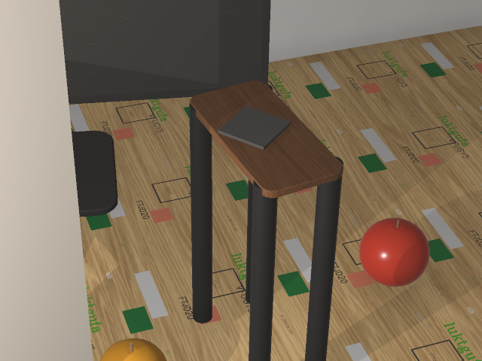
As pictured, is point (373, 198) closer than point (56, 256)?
No

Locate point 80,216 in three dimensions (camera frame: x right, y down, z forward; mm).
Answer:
(-192, 43, 1336)

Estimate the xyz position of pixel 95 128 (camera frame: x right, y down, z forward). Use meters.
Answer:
(-0.194, -0.069, 1.486)

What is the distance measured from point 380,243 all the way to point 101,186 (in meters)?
0.37

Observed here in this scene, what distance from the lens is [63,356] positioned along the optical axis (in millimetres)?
1003

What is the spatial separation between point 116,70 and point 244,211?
0.23 metres

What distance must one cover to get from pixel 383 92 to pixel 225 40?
1.121ft

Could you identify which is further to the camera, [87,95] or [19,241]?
[87,95]

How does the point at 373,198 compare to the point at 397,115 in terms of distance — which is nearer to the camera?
the point at 373,198

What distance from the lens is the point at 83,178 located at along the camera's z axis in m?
1.38

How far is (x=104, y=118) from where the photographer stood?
1506 millimetres

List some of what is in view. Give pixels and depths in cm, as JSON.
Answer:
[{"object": "tile", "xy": [254, 127], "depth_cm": 100.5}]

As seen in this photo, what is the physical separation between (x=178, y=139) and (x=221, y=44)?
0.20 m

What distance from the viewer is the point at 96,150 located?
1.43 meters

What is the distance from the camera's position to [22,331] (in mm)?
956

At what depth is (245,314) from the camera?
121.0cm

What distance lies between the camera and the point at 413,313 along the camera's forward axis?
121.4 cm

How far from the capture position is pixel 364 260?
1226mm
